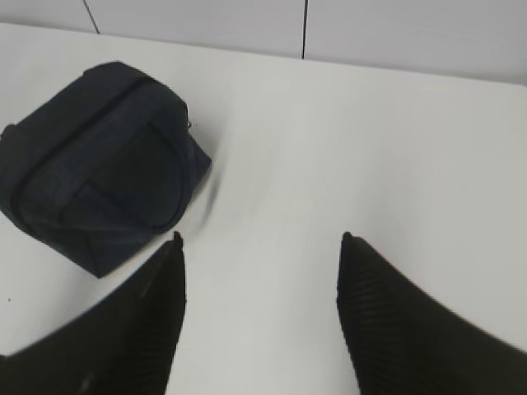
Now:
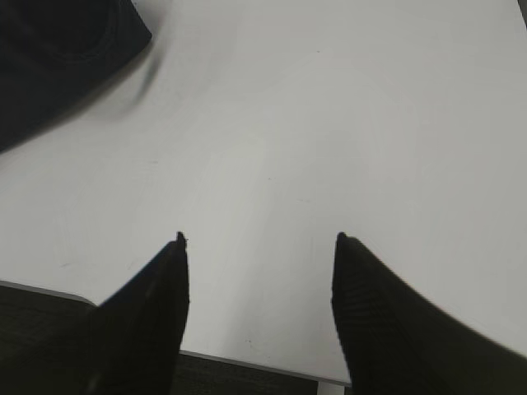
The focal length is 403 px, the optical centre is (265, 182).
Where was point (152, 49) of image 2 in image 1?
[212, 172]
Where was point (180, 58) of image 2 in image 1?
[234, 179]
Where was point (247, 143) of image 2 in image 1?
[288, 264]
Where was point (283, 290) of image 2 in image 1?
out of view
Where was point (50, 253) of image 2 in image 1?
hidden
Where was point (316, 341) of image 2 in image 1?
out of view
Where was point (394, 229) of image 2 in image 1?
hidden
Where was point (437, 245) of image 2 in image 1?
hidden
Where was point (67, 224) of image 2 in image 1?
hidden
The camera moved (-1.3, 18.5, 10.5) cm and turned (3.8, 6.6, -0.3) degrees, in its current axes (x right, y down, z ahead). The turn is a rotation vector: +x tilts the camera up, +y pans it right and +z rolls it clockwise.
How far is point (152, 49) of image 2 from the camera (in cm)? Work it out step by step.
Match in image 1: (212, 172)
Lens distortion: small
With the camera's turn undone = (212, 172) rotated by (-3.8, -6.6, 0.3) degrees = (164, 198)
Disparity in y = 198 - 49 = 149 px
Pixels from centre = 198 - 182 = 16 px
Depth = (focal length * move down - pixels from centre * move ahead) / disparity = (403 * 18.5 - 16 * 10.5) / 149 = (7455.5 - 168) / 149 = 7287.5 / 149 = 48.9 cm
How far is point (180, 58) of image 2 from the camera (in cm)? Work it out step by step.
Match in image 1: (234, 179)
Lens distortion: small
With the camera's turn undone = (234, 179) rotated by (-3.8, -6.6, 0.3) degrees = (187, 206)
Disparity in y = 206 - 58 = 148 px
Pixels from centre = 206 - 182 = 24 px
Depth = (focal length * move down - pixels from centre * move ahead) / disparity = (403 * 18.5 - 24 * 10.5) / 148 = (7455.5 - 252) / 148 = 7203.5 / 148 = 48.7 cm
